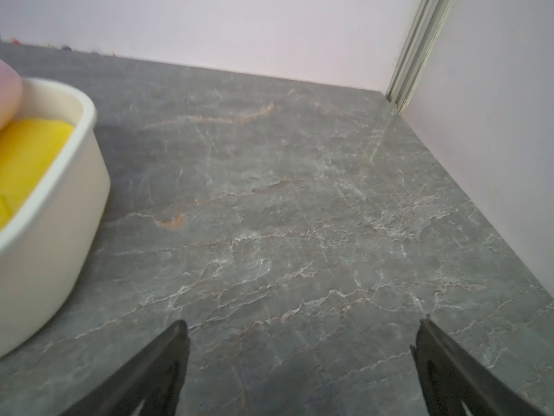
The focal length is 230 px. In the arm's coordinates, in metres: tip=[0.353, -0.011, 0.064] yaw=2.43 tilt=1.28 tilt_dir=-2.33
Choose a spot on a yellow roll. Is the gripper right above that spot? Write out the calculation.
Yellow roll: at (25, 166)
Where the gripper would land: (286, 371)
Error right in the picture ≈ -0.164 m
Error up in the picture ≈ 0.077 m
Picture right, in the arm's axes = (cos(yaw), sin(yaw)) = (cos(2.43), sin(2.43)) = (-0.757, 0.653)
Picture up, in the arm's axes = (-sin(yaw), cos(yaw)) = (-0.653, -0.757)
Move = error right × picture right + error up × picture up = -0.164 × (-0.757, 0.653) + 0.077 × (-0.653, -0.757) = (0.074, -0.165) m
Goal = tip + move = (0.353, -0.011) + (0.074, -0.165) = (0.427, -0.176) m
Length of the move = √(0.074² + (-0.165)²) = 0.181 m
Lined up (within 0.02 m)? 0.181 ≥ 0.02, so no
